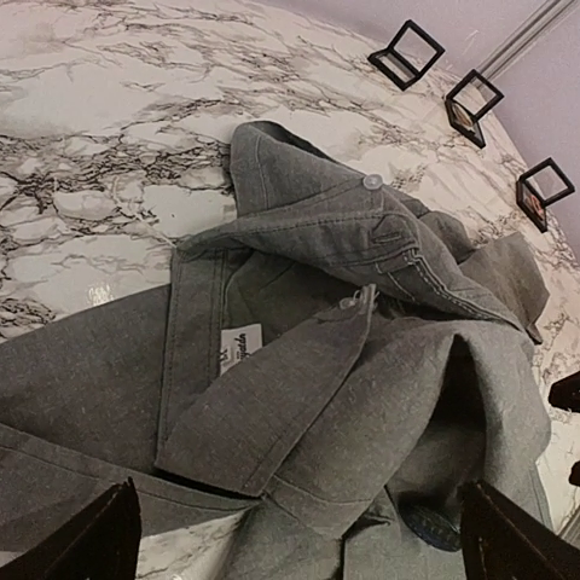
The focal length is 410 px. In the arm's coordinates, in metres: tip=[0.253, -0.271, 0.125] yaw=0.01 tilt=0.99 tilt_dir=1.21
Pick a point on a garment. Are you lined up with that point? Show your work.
Garment: pixel (388, 387)
Spot straight below the gripper: (207, 499)
Gap right in the picture ≈ 0.037 m
Gap up in the picture ≈ 0.038 m
Picture right, in the arm's axes = (cos(yaw), sin(yaw)) = (cos(0.01), sin(0.01)) = (1.000, 0.010)
Picture up, in the arm's axes = (-sin(yaw), cos(yaw)) = (-0.010, 1.000)
Move = gap right × picture right + gap up × picture up = 0.037 × (1.000, 0.010) + 0.038 × (-0.010, 1.000) = (0.037, 0.038) m
New position = tip + move = (0.253, -0.271) + (0.037, 0.038) = (0.290, -0.233) m
Distance to move = √(0.037² + 0.038²) = 0.053 m
Lined up (within 0.02 m)? 0.053 ≥ 0.02, so no
